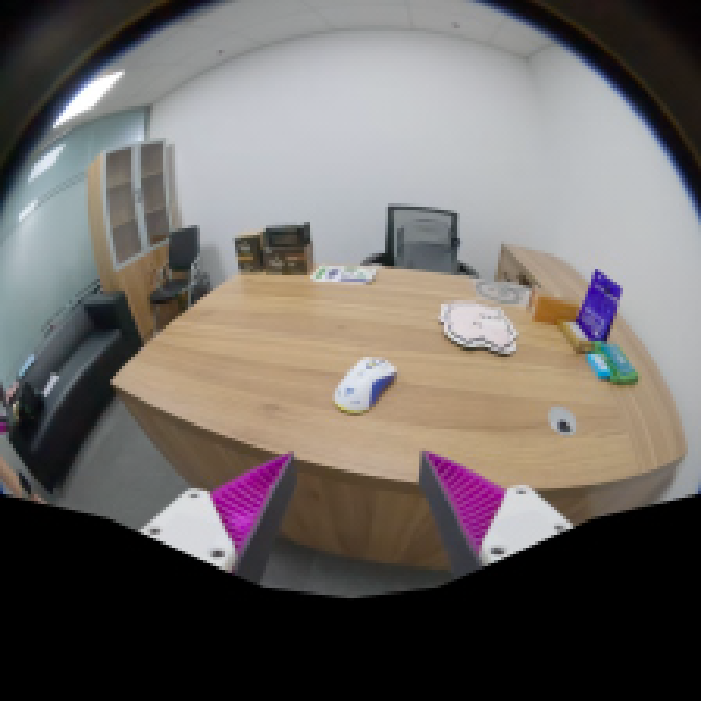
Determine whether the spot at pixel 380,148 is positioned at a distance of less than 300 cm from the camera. Yes
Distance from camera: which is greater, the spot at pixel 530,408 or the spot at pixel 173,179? The spot at pixel 173,179
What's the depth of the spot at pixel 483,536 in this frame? 6.7 cm
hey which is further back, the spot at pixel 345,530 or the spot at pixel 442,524 The spot at pixel 345,530
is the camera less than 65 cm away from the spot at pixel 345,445 Yes
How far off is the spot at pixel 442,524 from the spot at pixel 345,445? 17.4 cm
